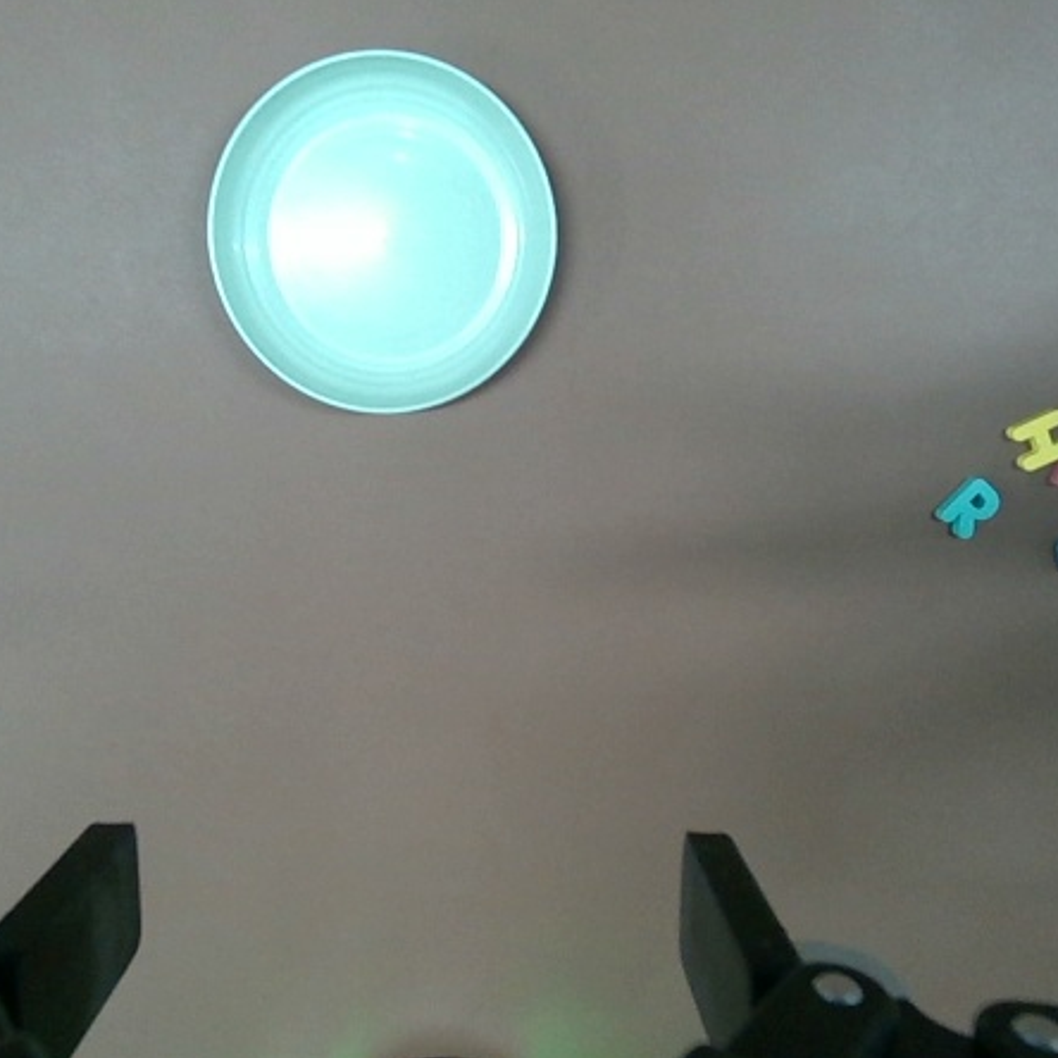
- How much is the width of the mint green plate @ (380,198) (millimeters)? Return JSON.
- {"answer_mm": 199}
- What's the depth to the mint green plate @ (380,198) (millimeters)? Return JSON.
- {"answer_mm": 540}
